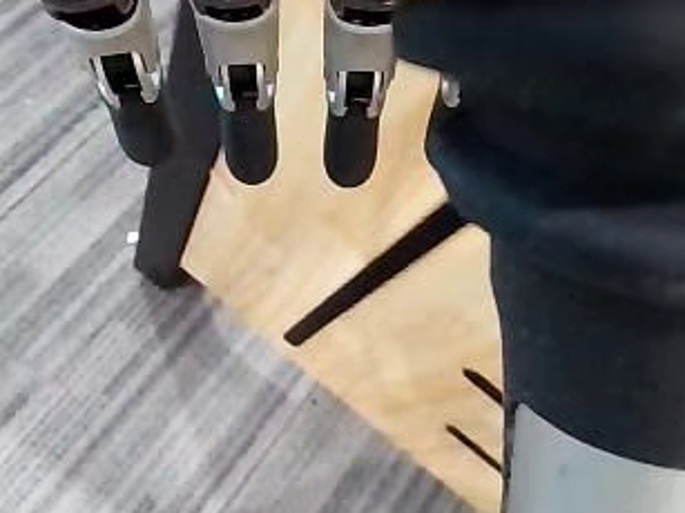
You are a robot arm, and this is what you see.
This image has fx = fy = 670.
The spot at <433, 32> has a depth from the camera of 6.4 centimeters.
The depth of the spot at <681, 313> is 6.4 centimeters.
The distance from the camera to the spot at <505, 277> comes out to 7.5 centimeters.
Between the spot at <246, 467> and the spot at <456, 331>, the one that comes first in depth is the spot at <456, 331>.
The distance between the lens and the spot at <186, 335> is 63.6 centimeters.
The spot at <146, 462> has a depth from the camera of 58.2 centimeters.
